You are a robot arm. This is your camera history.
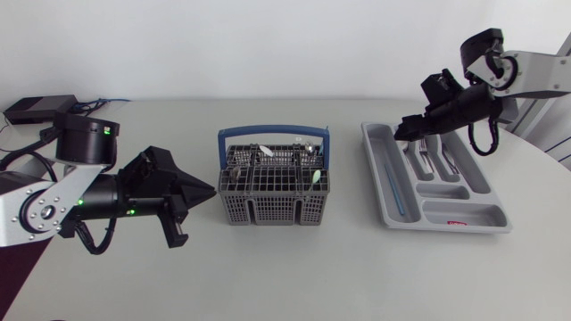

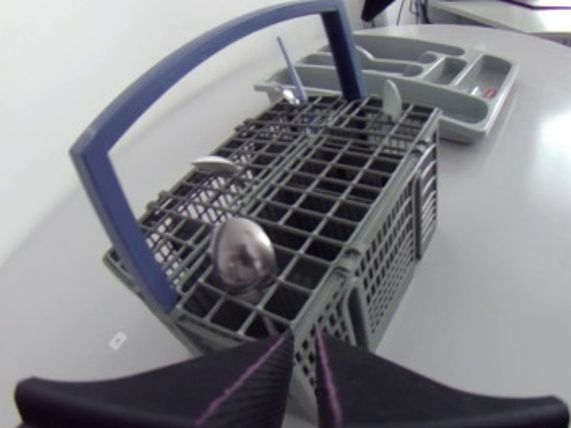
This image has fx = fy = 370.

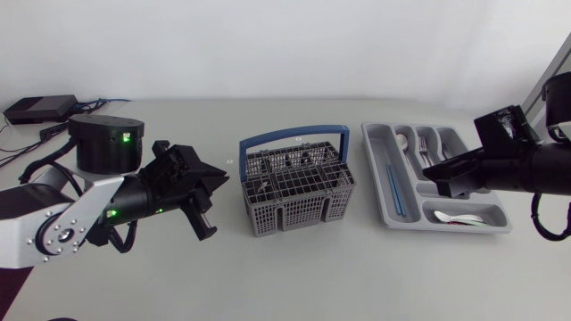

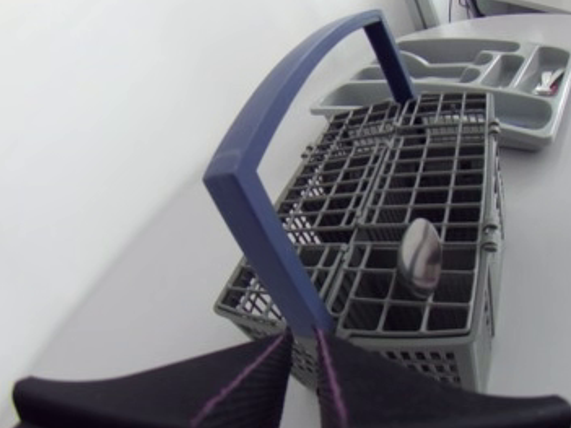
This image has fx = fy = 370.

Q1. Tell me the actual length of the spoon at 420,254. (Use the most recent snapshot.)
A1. Around 3.4 cm long.

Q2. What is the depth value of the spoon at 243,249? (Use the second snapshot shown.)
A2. Maybe 15.6 cm.

